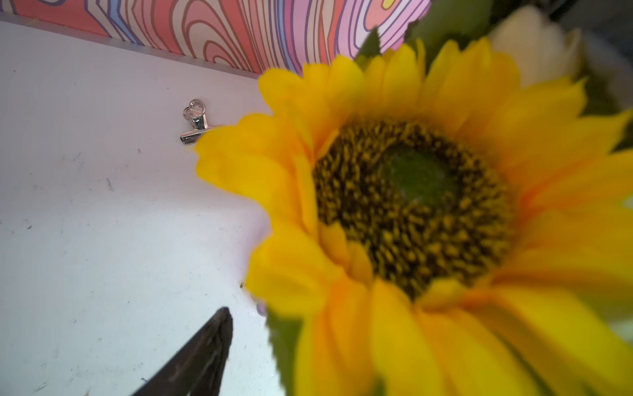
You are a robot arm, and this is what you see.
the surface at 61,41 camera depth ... 300 mm
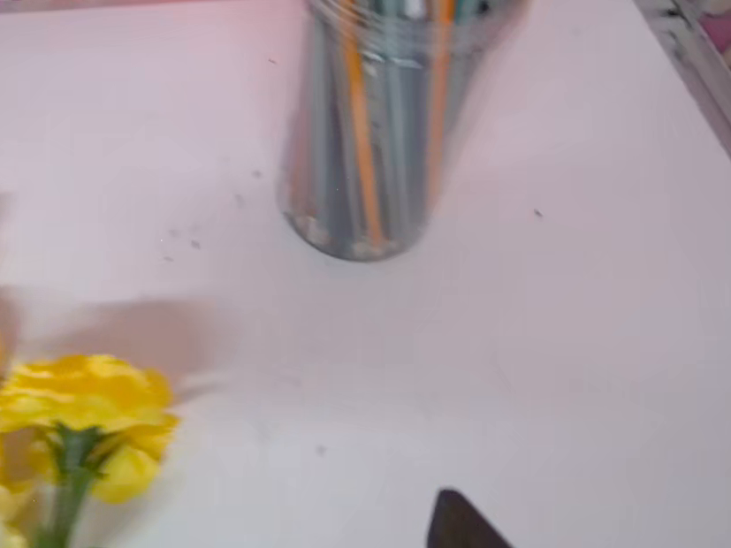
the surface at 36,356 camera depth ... 263 mm
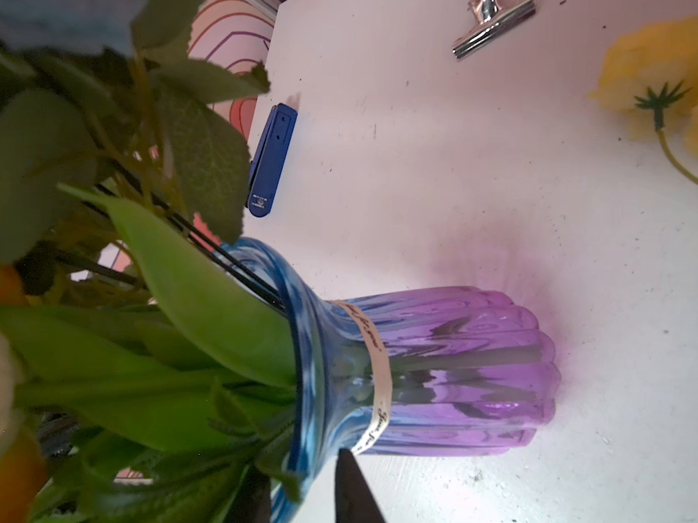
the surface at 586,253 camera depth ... 250 mm
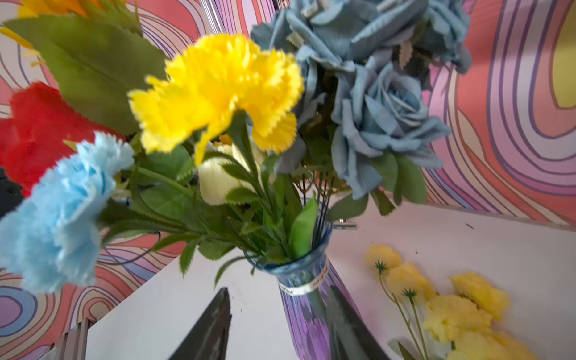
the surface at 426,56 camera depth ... 136 mm
